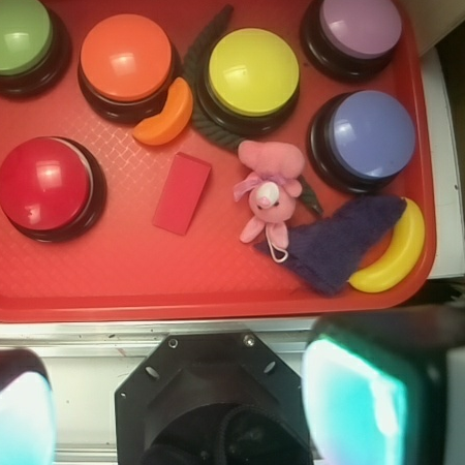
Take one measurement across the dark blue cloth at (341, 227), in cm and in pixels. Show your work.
Physical span: about 8.9 cm
Endpoints: (300, 279), (367, 196)
Span in pixels = sqrt((367 - 300)^2 + (279 - 196)^2) = 107 px
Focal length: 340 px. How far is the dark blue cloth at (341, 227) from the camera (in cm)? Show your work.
Depth = focal length * physical span / span in pixels = 340 * 8.9 / 107 = 28.3 cm
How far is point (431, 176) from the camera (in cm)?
27.9
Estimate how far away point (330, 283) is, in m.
0.27
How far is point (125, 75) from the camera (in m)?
0.26
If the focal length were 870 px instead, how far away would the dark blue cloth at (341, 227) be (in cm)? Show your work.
Depth = focal length * physical span / span in pixels = 870 * 8.9 / 107 = 72.4 cm
